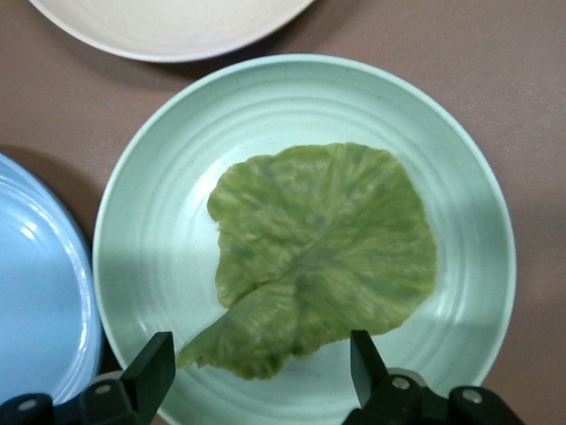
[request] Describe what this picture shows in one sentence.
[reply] A green leaf lies on a pale green plate between two black gripper fingers, with parts of a blue dish and a whitish dish nearby on a brown surface.
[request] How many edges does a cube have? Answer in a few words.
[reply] Twelve edges
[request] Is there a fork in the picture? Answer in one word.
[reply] No
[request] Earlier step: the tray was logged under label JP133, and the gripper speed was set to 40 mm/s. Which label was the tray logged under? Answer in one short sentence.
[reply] The tray was logged under label JP133.
[request] Tell me the distance between the mint plate at (133, 230) and the lettuce at (327, 249). Round it.
[reply] 10 centimeters.
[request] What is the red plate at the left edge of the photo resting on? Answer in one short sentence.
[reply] The plate at the left edge is blue, not red, and it rests on a brown surface.
